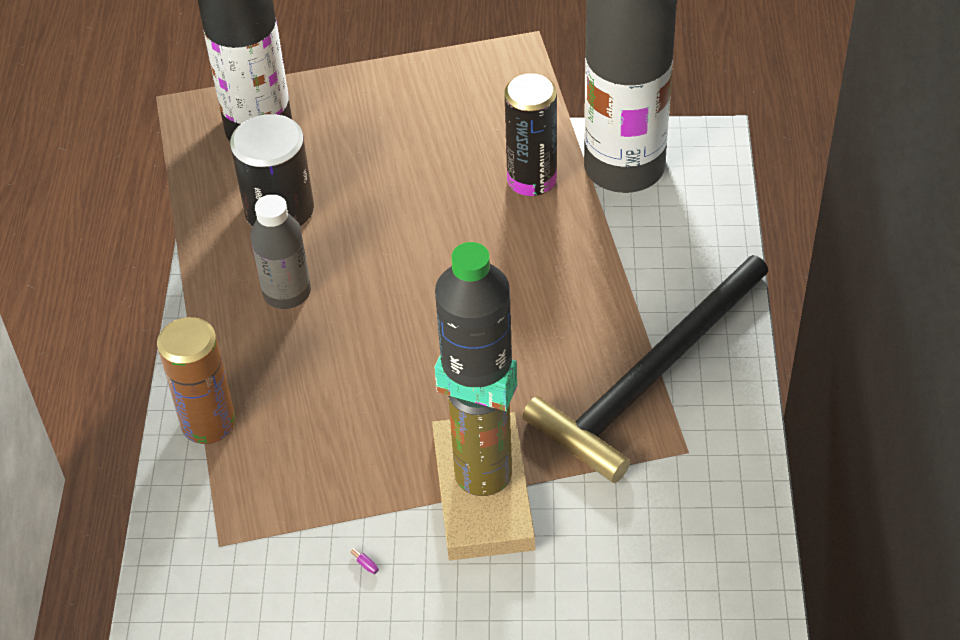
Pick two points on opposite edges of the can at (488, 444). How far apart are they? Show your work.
Actual span ≈ 5.1 cm
Opposite edges: (452, 446), (510, 443)
Span in the image = √((510 - 452)² + (446 - 443)²) = 58 px
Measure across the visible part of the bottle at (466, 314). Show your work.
Actual span ≈ 5.8 cm
Opposite edges: (437, 316), (510, 313)
Span in the image = √((510 - 437)² + (316 - 313)²) = 73 px
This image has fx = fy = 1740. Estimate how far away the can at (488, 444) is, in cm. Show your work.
Distance = focal length · actual span / span in the image = 1740 · 5.1 / 58 = 153.0 cm
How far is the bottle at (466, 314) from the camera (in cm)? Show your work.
Distance = focal length · actual span / span in the image = 1740 · 5.8 / 73 = 138.2 cm
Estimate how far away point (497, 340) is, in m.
1.406
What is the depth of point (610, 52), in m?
1.697
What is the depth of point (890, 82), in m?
1.625
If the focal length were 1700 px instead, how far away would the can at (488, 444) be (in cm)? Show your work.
Distance = focal length · actual span / span in the image = 1700 · 5.1 / 58 = 149.5 cm
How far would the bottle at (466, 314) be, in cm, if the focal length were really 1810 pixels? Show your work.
Distance = focal length · actual span / span in the image = 1810 · 5.8 / 73 = 143.8 cm
